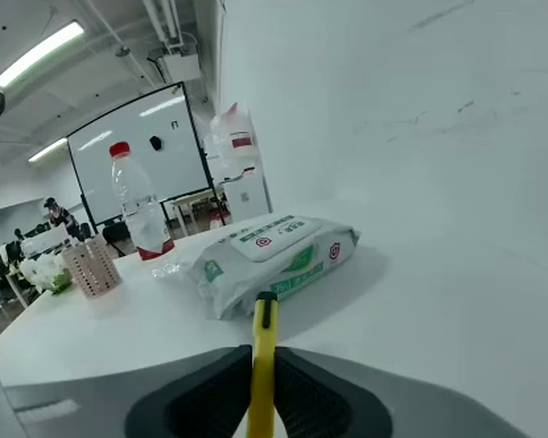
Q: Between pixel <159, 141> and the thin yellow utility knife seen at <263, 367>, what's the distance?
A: Approximately 68.0in.
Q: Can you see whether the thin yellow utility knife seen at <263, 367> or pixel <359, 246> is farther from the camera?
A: Pixel <359, 246>.
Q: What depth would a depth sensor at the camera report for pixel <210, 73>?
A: Approximately 119.9in.
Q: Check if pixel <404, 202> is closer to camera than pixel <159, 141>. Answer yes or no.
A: Yes.
